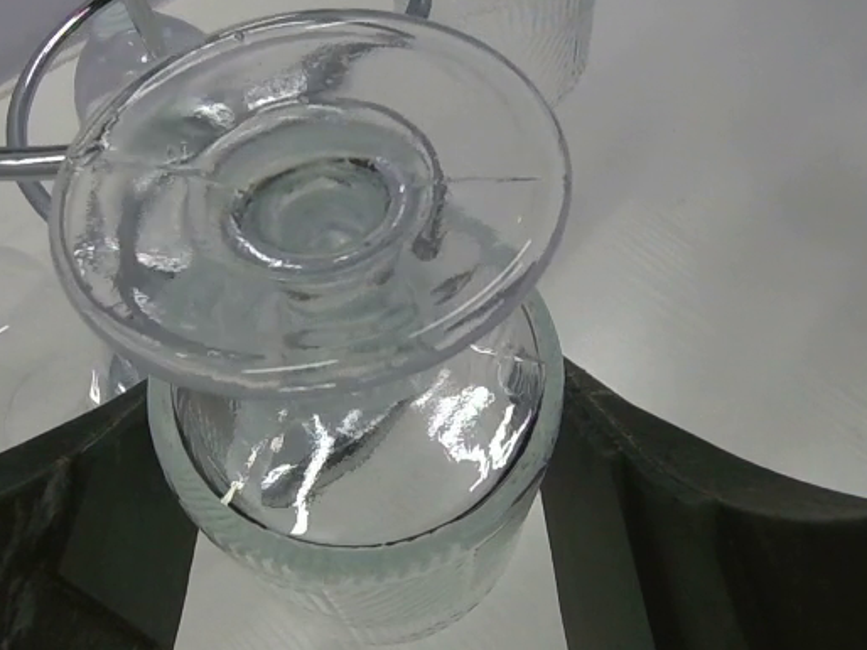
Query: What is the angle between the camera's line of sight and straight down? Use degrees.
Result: 27
